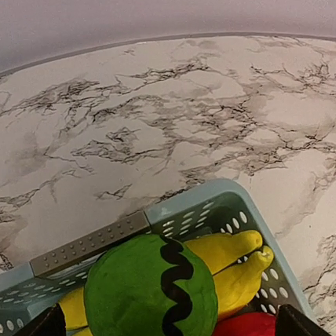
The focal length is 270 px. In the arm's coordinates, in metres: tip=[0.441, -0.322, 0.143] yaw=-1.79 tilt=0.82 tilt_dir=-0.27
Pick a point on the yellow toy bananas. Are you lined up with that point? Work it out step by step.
Yellow toy bananas: pixel (232, 264)
Spot straight below the gripper: (166, 318)
Gap right in the picture ≈ 0.050 m
Gap up in the picture ≈ 0.031 m
Picture right, in the arm's axes = (cos(yaw), sin(yaw)) = (cos(-1.79), sin(-1.79)) = (-0.217, -0.976)
Picture up, in the arm's axes = (-sin(yaw), cos(yaw)) = (0.976, -0.217)
Move = gap right × picture right + gap up × picture up = 0.050 × (-0.217, -0.976) + 0.031 × (0.976, -0.217) = (0.019, -0.056) m
New position = tip + move = (0.441, -0.322) + (0.019, -0.056) = (0.460, -0.378) m
Length of the move = √(0.019² + (-0.056)²) = 0.059 m
Lined up (within 0.02 m)? 0.059 ≥ 0.02, so no
